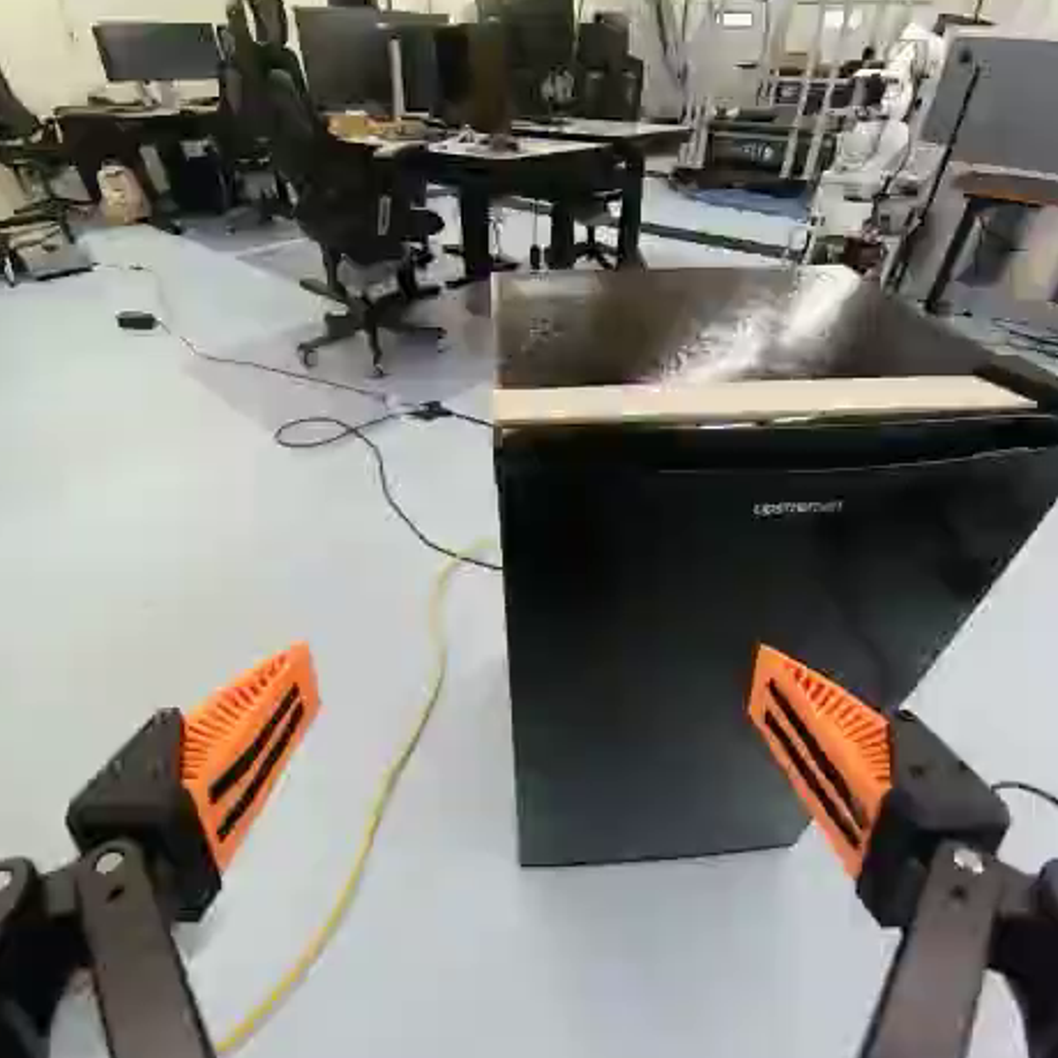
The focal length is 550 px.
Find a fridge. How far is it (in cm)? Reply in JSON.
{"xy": [743, 637], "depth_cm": 53.6}
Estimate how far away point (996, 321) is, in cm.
285.5
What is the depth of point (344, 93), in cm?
246.3
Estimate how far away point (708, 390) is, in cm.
44.3
